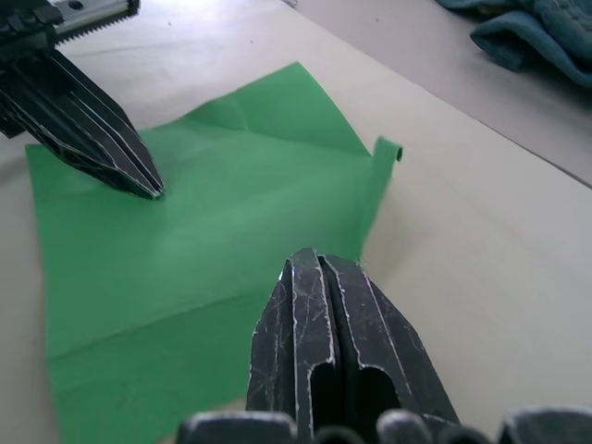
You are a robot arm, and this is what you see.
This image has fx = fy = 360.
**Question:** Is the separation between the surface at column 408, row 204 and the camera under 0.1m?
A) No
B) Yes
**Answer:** A) No

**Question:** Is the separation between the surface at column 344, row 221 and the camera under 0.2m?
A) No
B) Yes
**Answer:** B) Yes

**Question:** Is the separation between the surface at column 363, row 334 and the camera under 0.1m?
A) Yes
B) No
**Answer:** A) Yes

